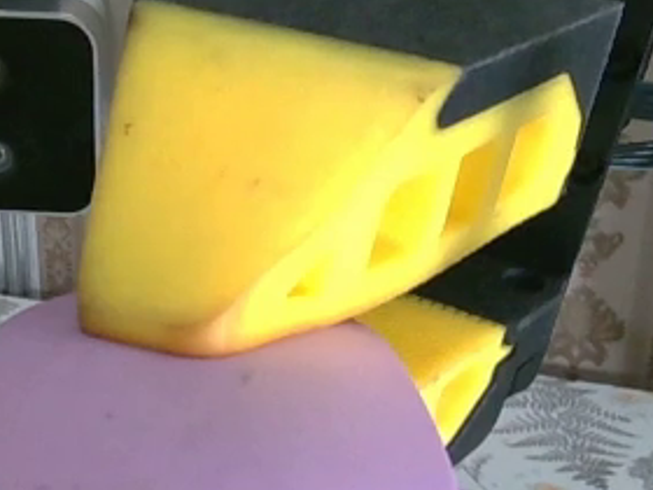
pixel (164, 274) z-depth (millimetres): 80
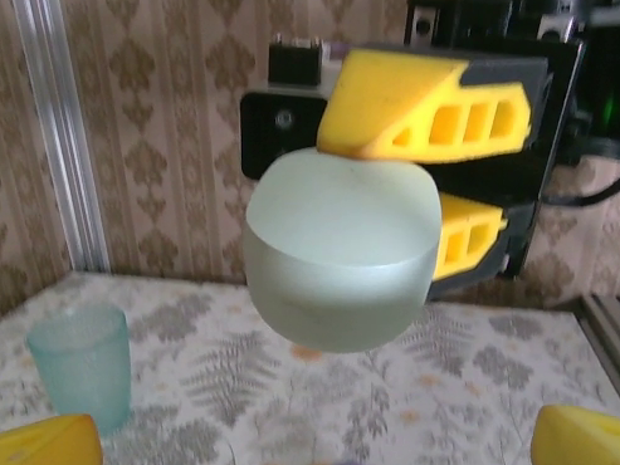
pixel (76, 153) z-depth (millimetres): 721
